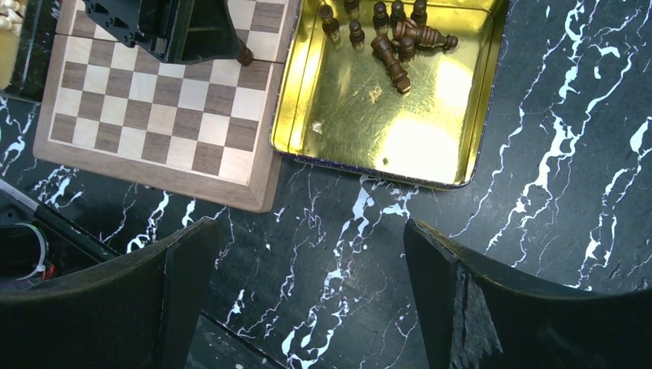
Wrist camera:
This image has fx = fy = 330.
How far does the TCP still need to travel forward to reach the level of the small dark pawn at 397,17? A rough figure will do. Use a full sentence. Answer: Moving straight along its axis, the tool tip reaches the level of the small dark pawn at 397,17 after 229 mm.
How far does the TCP still need to travel forward to reach the level of the board at 161,126? A rough figure will do. Use a full sentence. Answer: Moving straight along its axis, the tool tip reaches the level of the board at 161,126 after 188 mm.
How far does the TCP still need to travel forward to reach the level of the gold tin at 354,127? A rough figure will do. Use a full sentence. Answer: Moving straight along its axis, the tool tip reaches the level of the gold tin at 354,127 after 169 mm.
Give me the side offset to the gold tin at 354,127, measured from the fingertips. A rough figure will do. Use a full sentence. Answer: Seen from the wrist camera, the gold tin at 354,127 is offset from the fingertips by 37 mm to the right.
My fingers vs the small dark pawn at 397,17: how far apart, left to right? A rough figure will do. Use a full sentence. Answer: The left/right displacement of the small dark pawn at 397,17 relative to the tool tip is 75 mm to the right.
By how much, and which way, is the board at 161,126 off to the side of the gripper? A rough figure will do. Use a full sentence. Answer: The arm's lateral step to align the jaws with the board at 161,126 is 160 mm to the left.
